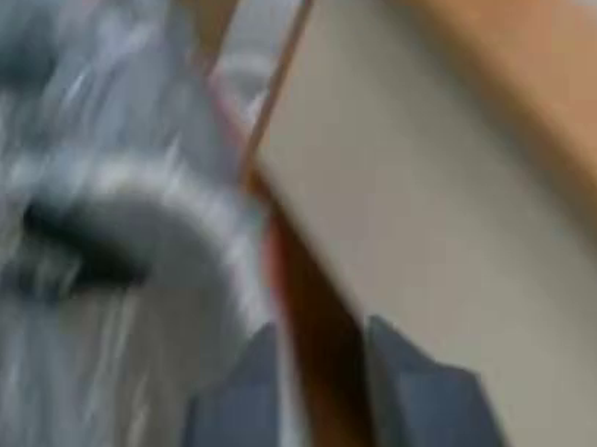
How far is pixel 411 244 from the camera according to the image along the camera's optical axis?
1.586ft

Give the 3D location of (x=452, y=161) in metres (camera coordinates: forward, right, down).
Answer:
(0.456, 0.097, -0.029)

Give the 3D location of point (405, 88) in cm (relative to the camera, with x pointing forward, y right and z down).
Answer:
(47.9, 7.0, -6.6)

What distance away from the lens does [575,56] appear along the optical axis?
54.3 cm

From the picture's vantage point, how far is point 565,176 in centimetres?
39.6

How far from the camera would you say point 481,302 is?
0.45 meters

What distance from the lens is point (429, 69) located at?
0.46 metres

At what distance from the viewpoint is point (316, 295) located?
791 mm

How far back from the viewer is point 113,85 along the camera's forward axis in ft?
2.13

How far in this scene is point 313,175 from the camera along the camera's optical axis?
54.4cm

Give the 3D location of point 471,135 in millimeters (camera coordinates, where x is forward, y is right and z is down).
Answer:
(445, 106, -40)

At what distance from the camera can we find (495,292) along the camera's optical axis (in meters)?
0.44
